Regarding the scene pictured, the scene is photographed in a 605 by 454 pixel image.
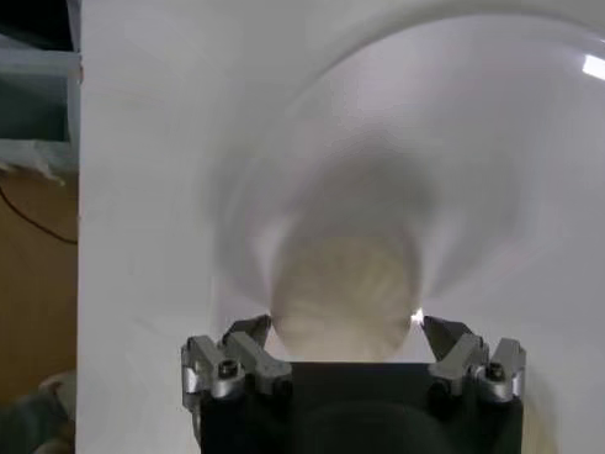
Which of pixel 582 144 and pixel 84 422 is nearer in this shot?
pixel 582 144

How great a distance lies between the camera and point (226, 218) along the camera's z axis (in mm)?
251

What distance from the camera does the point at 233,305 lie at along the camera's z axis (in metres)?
0.26

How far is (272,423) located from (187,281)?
0.14 meters

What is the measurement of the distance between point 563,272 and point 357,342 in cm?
13.5

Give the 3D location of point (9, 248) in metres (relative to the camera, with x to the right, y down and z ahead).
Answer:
(-0.729, 0.054, 1.047)

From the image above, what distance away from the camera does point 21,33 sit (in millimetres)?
703

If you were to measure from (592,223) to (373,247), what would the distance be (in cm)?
13.4

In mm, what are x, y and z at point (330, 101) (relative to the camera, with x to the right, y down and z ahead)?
(17, -74, 238)

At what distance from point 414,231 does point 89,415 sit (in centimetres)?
24.0

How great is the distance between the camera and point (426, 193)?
0.24 metres

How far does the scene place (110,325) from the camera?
0.874 feet

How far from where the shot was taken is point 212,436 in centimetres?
13.1

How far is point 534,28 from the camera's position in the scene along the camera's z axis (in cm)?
23.1

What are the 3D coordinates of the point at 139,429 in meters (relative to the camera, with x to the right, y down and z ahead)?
(-0.105, 0.131, 0.267)

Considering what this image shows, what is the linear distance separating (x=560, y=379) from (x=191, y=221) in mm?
251

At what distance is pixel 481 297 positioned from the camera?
24.2 cm

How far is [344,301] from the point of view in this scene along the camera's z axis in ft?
0.86

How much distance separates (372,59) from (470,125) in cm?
7.0

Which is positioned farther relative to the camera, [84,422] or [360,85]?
[84,422]
